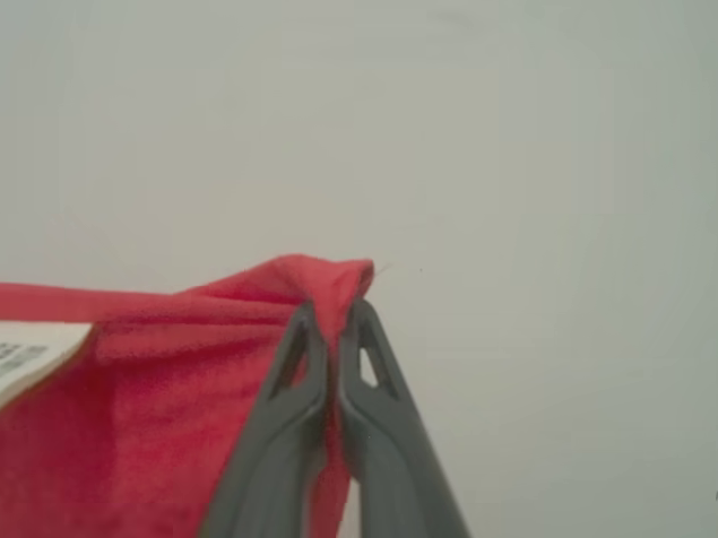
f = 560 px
Operator: camera to the spot at pixel (558,395) distance pls
(A) 19.6 centimeters
(B) 34.6 centimeters
Robot: (B)
Operator: How far apart, point to point, are the spot at pixel (245,126) and the spot at pixel (552,344)?
(A) 13.1 centimeters
(B) 25.0 centimeters
Robot: (B)
Operator: Estimate how far from the lens the spot at pixel (245,126) is.
(A) 18.2 centimeters
(B) 38.5 centimeters
Robot: (B)
Operator: The spot at pixel (5,184) — depth?
(A) 19.1 centimeters
(B) 58.8 centimeters
(C) 40.4 centimeters
(D) 27.8 centimeters
Robot: (C)
Operator: The spot at pixel (714,101) is how far from the camera?
(A) 17.5 centimeters
(B) 34.2 centimeters
Robot: (B)
Operator: Is it more than 50 centimeters from the camera to the spot at pixel (267,208)?
(A) Yes
(B) No
Robot: (B)
Operator: Is the separation between the spot at pixel (552,344) and the camera under 20 centimeters?
(A) No
(B) Yes
Robot: (A)
